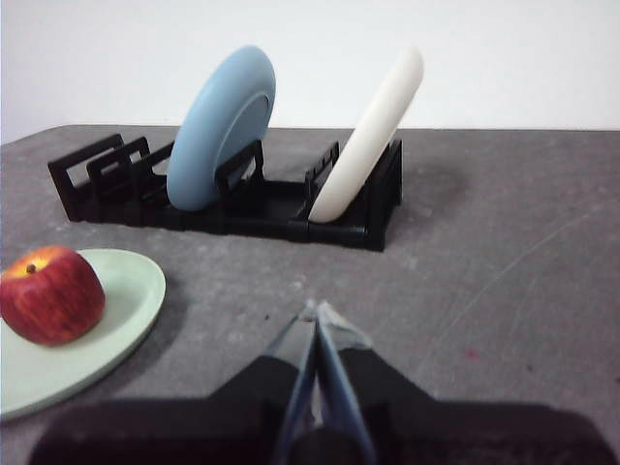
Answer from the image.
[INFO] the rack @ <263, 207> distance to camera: 53.0 cm
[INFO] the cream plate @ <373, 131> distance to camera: 35.3 cm
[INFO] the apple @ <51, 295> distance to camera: 31.5 cm
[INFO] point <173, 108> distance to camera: 88.7 cm
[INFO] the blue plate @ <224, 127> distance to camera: 41.7 cm
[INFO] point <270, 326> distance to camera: 35.1 cm
